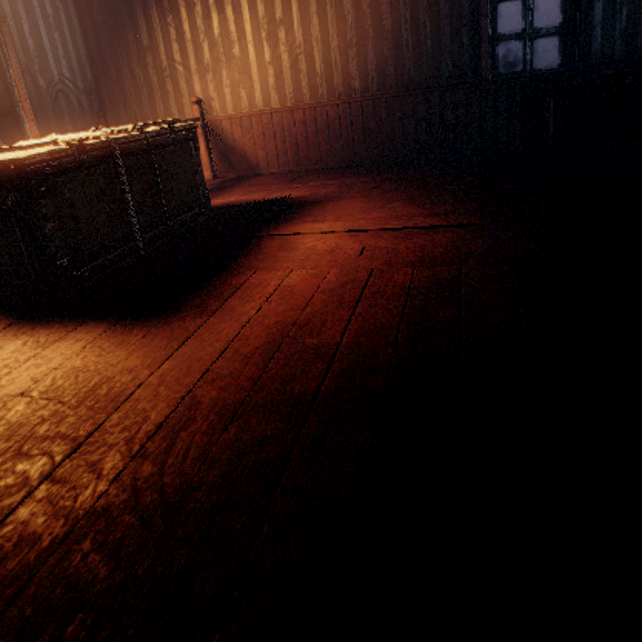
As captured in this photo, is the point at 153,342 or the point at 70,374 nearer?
the point at 70,374

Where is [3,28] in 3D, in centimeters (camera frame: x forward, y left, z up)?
(527, 376, 346)

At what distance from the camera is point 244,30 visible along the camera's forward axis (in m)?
5.98

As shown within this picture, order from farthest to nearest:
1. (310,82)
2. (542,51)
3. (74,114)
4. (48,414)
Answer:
(542,51), (74,114), (310,82), (48,414)

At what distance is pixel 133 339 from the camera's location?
238 cm

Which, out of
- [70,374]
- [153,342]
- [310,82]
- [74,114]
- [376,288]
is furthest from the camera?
[74,114]

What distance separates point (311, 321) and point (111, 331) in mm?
1041

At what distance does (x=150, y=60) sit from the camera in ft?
21.2

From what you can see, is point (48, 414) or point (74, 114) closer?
point (48, 414)

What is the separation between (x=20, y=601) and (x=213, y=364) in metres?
1.03

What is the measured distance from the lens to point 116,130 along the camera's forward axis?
3650mm

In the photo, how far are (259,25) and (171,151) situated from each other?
305 cm

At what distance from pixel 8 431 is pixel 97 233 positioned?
1.80 m

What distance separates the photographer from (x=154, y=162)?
3.73 metres

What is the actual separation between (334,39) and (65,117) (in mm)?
3818

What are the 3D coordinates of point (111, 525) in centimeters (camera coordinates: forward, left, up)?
(137, 56, -54)

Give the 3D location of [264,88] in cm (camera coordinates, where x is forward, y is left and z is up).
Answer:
(626, 76, 314)

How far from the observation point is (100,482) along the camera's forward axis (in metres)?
1.52

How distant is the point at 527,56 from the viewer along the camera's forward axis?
5416 mm

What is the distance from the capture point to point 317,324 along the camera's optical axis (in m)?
2.30

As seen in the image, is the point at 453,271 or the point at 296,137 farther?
the point at 296,137

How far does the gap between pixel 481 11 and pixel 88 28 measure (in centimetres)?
533

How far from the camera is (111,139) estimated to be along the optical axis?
3.24 m
